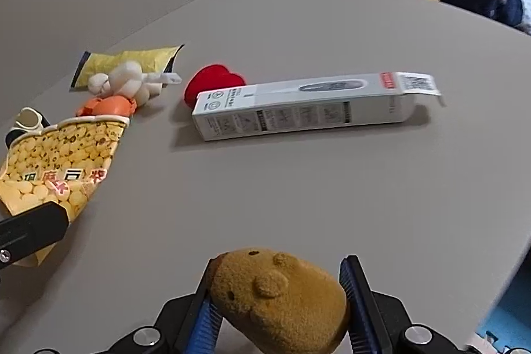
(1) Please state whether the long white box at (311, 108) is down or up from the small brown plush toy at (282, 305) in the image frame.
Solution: up
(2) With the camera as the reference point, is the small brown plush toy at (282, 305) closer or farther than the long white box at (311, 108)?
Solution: closer
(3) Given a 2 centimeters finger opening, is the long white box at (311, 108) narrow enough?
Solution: no
